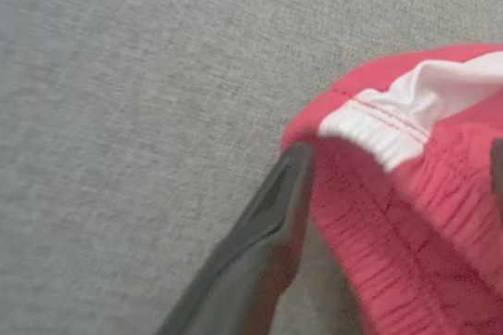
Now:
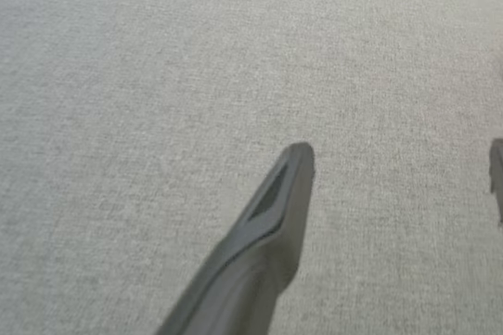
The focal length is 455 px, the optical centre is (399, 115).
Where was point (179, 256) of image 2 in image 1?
out of view
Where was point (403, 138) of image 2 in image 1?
hidden
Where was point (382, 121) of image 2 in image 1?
hidden
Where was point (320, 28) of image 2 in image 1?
out of view
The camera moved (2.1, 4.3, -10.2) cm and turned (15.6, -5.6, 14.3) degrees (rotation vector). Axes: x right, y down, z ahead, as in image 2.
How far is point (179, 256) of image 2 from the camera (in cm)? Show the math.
In image 1: out of view, so can't triangulate
Depth by eye ≈ 17.4 cm
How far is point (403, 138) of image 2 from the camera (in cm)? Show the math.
In image 1: hidden, so can't triangulate
Depth by eye ≈ 24.1 cm
